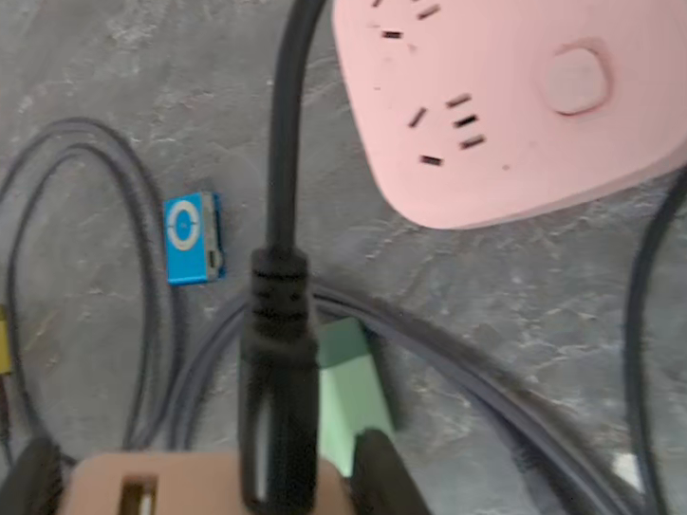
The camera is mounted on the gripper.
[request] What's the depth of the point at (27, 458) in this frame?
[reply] approx. 0.082 m
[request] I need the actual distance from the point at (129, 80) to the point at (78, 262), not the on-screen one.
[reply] approx. 0.112 m
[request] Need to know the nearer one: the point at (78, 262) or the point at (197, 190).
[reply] the point at (197, 190)
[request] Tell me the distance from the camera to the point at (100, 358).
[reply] approx. 0.367 m
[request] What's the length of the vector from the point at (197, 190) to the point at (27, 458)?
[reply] approx. 0.241 m
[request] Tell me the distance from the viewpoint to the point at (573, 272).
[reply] approx. 0.221 m
